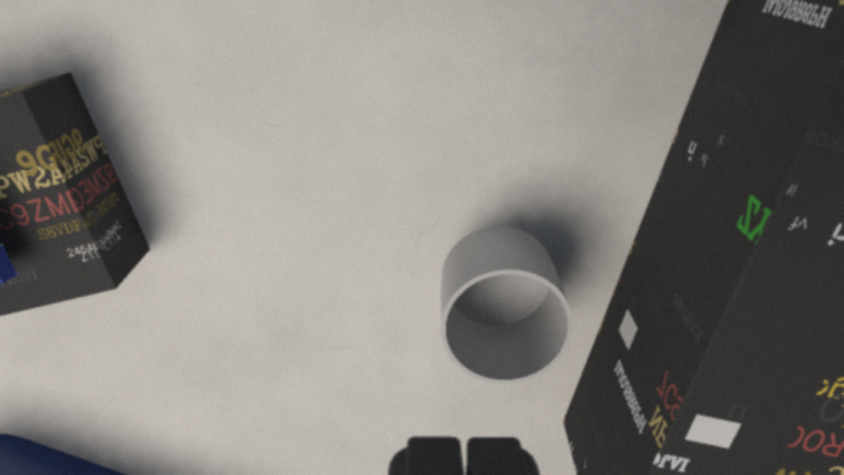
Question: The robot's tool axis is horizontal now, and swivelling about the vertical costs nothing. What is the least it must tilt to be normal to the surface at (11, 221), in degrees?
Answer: 90

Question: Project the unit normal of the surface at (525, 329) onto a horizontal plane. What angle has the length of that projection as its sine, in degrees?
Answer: 88

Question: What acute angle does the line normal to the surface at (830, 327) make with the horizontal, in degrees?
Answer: 90

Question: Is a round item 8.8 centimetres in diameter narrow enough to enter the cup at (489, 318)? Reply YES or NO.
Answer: NO

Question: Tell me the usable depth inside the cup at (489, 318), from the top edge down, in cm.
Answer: 4.4

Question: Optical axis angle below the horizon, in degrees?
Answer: 66

